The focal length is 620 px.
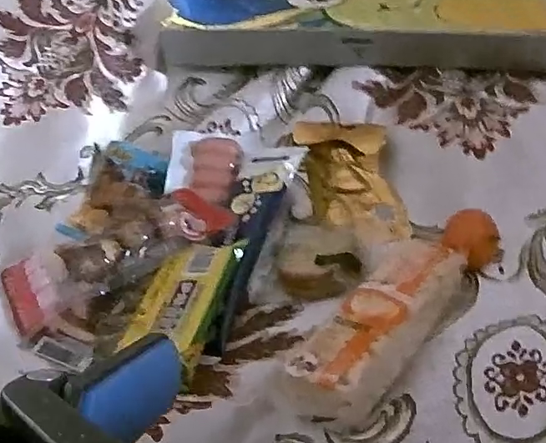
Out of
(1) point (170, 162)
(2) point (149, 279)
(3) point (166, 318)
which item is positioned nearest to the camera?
(3) point (166, 318)

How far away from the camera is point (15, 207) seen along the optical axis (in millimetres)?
424

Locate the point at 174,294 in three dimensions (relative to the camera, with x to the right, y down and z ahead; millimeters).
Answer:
(-55, 40, 341)

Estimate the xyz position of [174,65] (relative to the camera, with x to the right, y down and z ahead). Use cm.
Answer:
(-8.9, -13.5, 53.6)

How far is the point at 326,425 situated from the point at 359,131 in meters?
0.227

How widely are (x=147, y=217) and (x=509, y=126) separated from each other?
255mm

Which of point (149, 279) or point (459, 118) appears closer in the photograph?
point (149, 279)

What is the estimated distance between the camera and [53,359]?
32.3 centimetres

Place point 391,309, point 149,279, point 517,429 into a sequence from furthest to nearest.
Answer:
point 149,279, point 391,309, point 517,429

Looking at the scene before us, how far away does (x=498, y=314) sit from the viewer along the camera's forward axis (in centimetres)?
31.1

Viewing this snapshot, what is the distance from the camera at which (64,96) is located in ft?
1.584

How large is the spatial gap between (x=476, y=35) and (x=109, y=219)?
11.82 inches

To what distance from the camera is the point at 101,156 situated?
0.458 metres

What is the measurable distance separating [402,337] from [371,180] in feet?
0.519

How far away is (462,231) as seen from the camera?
1.159 feet

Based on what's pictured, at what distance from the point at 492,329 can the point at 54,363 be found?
9.18 inches

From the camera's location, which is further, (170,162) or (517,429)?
(170,162)

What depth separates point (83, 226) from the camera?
0.424m

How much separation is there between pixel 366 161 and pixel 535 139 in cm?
12.2

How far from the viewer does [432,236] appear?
0.387 m

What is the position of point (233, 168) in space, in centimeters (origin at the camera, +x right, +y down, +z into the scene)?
(-2.8, -3.6, 43.4)

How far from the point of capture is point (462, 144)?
416mm

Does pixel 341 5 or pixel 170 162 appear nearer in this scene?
pixel 170 162
